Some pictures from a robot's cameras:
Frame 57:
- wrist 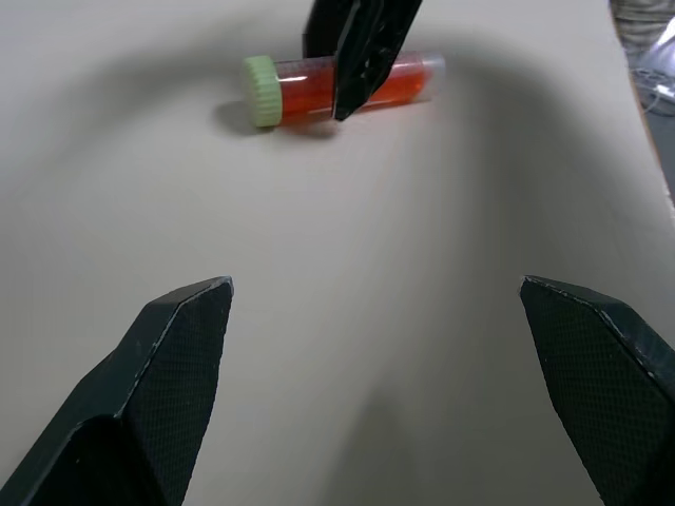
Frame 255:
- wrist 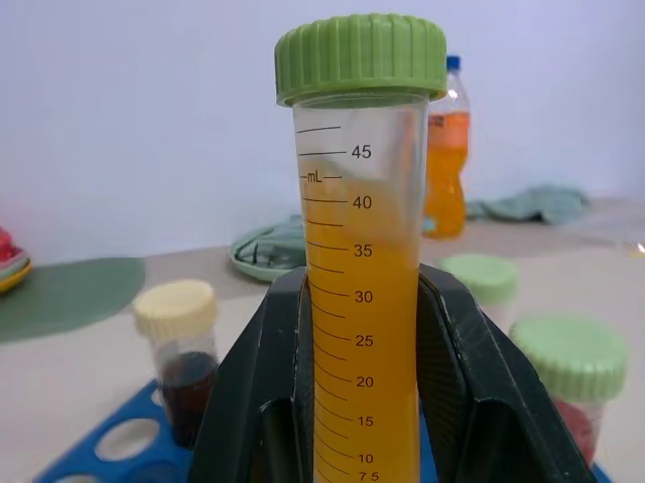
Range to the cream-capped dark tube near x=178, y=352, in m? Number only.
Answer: 0.180
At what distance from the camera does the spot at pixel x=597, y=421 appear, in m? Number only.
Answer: 0.134
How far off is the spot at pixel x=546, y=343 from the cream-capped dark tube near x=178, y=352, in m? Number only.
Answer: 0.148
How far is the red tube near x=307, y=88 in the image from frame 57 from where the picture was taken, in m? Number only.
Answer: 0.213
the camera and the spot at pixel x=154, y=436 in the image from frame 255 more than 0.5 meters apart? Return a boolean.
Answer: False
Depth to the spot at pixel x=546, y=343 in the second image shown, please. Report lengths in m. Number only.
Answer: 0.132
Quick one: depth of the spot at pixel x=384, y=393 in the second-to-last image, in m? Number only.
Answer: 0.126
